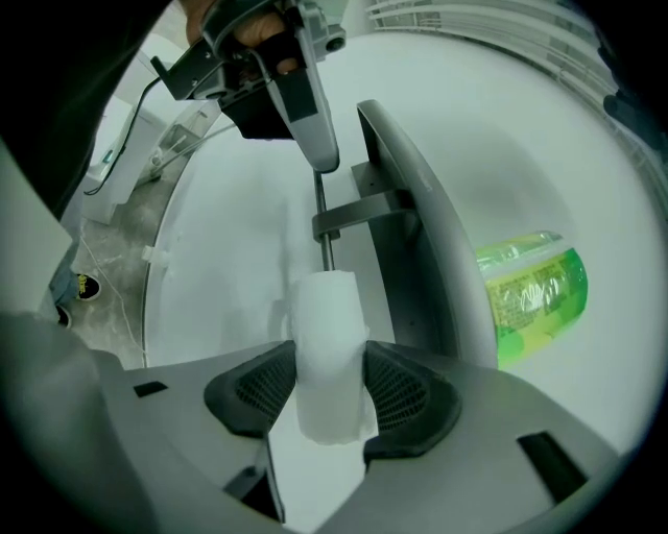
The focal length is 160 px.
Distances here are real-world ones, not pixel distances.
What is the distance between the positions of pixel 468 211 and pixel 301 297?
0.21 meters

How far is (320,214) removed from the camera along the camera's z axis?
118 mm

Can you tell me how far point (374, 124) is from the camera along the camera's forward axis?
0.357 feet

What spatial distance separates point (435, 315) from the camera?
13.6 centimetres

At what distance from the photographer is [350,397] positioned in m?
0.08

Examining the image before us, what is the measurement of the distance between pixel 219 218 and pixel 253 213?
13.1cm

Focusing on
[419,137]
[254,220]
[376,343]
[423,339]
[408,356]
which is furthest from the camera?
[254,220]

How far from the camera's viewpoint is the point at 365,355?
9.4cm

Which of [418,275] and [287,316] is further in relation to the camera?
[287,316]

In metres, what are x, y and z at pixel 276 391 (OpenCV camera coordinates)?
(-0.030, 0.068, 0.068)

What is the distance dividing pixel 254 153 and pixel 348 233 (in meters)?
0.41

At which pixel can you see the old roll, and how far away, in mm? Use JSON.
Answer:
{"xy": [329, 343], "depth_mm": 90}

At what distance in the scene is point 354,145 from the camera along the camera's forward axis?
9.32 inches

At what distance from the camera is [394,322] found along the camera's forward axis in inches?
6.01

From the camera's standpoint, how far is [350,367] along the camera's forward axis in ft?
0.28

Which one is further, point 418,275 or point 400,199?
point 418,275

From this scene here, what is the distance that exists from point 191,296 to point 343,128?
505mm

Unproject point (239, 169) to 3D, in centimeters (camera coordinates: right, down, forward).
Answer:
(-26.5, -27.0, 36.9)
